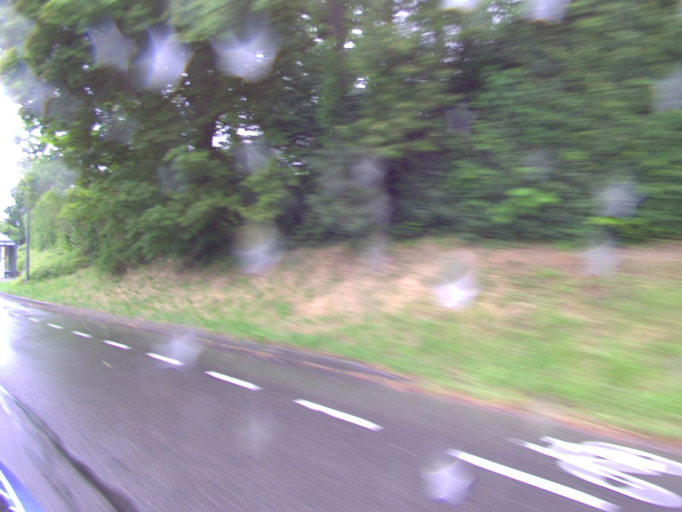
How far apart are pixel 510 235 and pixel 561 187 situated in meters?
1.17

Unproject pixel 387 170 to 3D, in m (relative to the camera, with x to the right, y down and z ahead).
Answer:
(0.97, -1.73, 9.59)

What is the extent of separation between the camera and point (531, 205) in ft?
24.6

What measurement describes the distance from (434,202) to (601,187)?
2.99 m

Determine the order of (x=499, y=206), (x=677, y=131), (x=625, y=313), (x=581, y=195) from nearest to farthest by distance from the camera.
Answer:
(x=625, y=313) < (x=677, y=131) < (x=581, y=195) < (x=499, y=206)

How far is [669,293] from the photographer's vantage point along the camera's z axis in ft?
17.8

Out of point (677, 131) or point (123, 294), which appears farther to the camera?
point (123, 294)

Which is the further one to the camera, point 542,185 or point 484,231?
point 484,231

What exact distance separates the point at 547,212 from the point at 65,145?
17.4 meters

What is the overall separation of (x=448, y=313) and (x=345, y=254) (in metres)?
4.04

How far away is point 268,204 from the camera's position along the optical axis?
10.9 metres

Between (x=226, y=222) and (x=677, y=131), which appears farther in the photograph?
(x=226, y=222)

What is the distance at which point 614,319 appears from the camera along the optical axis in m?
5.55

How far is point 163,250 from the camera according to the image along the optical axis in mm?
14850

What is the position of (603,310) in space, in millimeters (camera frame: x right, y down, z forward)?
(3361, 677, 5759)

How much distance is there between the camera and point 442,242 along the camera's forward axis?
8.76m

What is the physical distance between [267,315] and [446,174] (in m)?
4.38

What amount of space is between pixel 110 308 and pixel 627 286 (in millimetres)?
12728

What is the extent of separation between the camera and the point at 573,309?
232 inches

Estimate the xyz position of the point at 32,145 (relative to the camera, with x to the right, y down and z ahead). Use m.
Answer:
(-12.66, -4.45, 20.09)

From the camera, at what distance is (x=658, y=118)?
6.03 metres

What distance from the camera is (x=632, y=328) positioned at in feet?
17.1

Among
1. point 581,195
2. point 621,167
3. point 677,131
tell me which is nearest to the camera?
point 677,131
